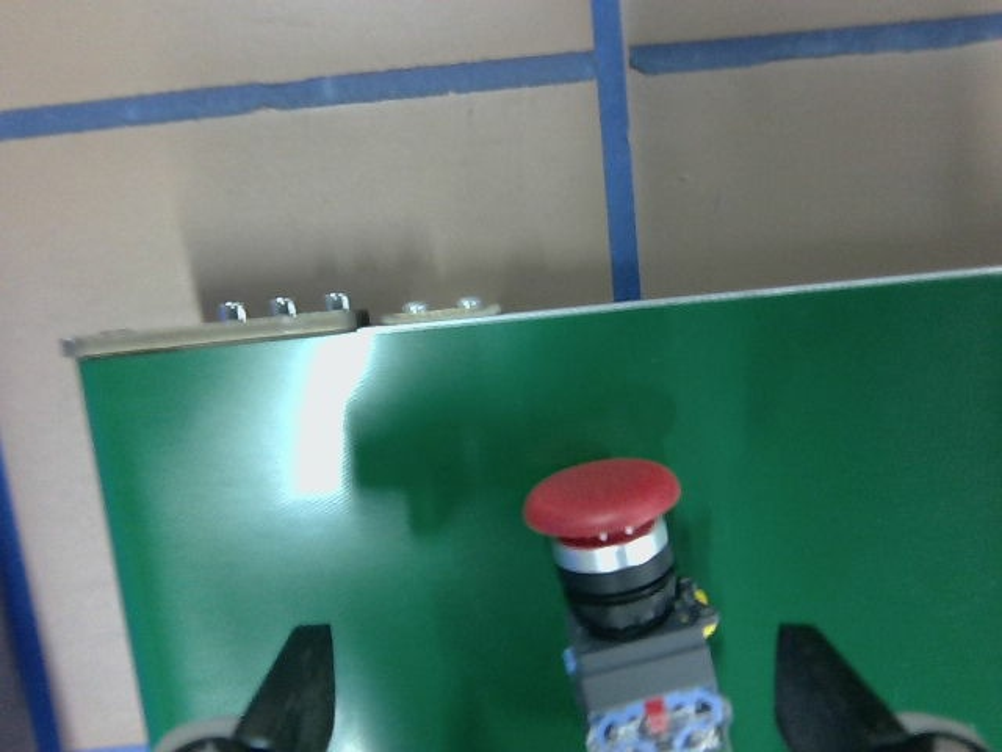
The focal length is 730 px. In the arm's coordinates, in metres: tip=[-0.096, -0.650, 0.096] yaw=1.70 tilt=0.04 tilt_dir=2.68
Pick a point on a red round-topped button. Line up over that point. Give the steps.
Red round-topped button: pixel (623, 578)
Going straight down, the gripper lands at: (548, 573)
Offset right in the picture ≈ 0.019 m
Offset up in the picture ≈ 0.003 m
Picture right, in the arm's axes = (cos(yaw), sin(yaw)) = (cos(1.70), sin(1.70)) = (-0.129, 0.992)
Picture up, in the arm's axes = (-sin(yaw), cos(yaw)) = (-0.992, -0.129)
Move = offset right * picture right + offset up * picture up = 0.019 * (-0.129, 0.992) + 0.003 * (-0.992, -0.129) = (-0.005, 0.018) m
Goal = tip + move = (-0.096, -0.650) + (-0.005, 0.018) = (-0.101, -0.632) m
Distance to move = sqrt((-0.005)^2 + 0.018^2) = 0.019 m
Lined up before moving (within 0.02 m)? 0.019 < 0.02, so yes
